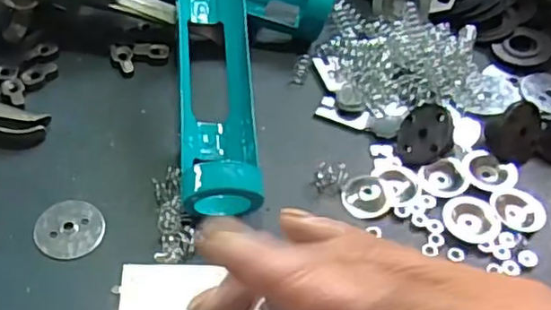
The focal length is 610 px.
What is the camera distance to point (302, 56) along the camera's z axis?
1.717 feet

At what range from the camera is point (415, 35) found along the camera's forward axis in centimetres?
51.5

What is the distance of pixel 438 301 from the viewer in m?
0.132

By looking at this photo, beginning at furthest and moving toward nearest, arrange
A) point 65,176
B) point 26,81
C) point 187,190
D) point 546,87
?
point 546,87
point 26,81
point 65,176
point 187,190

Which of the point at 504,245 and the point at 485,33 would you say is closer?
the point at 504,245

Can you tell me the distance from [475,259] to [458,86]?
146 mm

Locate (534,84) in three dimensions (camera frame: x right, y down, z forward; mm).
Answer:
(204, -55, 532)

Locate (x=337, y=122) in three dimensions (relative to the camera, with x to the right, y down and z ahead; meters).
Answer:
(0.046, -0.025, 0.486)

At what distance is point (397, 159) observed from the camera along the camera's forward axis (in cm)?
46.4

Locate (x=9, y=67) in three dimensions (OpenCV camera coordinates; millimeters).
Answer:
(-219, -73, 482)

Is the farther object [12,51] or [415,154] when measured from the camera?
[12,51]

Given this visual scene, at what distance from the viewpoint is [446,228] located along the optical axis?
16.81 inches

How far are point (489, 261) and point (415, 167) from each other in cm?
8.1

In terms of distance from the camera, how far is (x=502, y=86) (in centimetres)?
52.0

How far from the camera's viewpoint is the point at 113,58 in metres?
0.503

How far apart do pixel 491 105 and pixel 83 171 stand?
315 mm

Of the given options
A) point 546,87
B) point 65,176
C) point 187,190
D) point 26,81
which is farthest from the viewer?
point 546,87

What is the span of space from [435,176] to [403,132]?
0.040m

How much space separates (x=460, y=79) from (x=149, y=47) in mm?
250

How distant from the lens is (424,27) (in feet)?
1.732

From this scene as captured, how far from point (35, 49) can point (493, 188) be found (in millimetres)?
373

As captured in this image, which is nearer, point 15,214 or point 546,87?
point 15,214

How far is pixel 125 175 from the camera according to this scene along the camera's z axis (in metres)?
0.435
